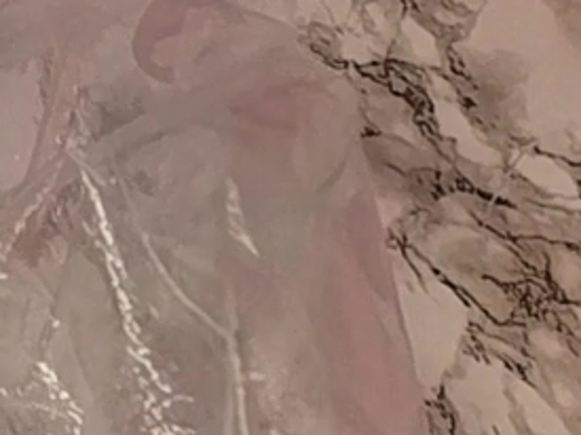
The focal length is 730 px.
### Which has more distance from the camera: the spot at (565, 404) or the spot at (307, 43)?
the spot at (307, 43)

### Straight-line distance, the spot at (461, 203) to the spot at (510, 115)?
3.0 centimeters

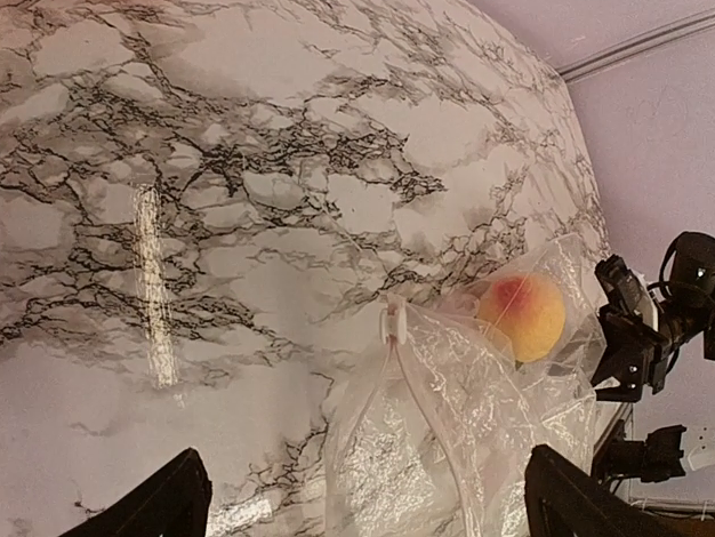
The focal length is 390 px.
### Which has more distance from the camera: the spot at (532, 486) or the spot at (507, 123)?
the spot at (507, 123)

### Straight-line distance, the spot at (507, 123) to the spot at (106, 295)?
46.1 centimeters

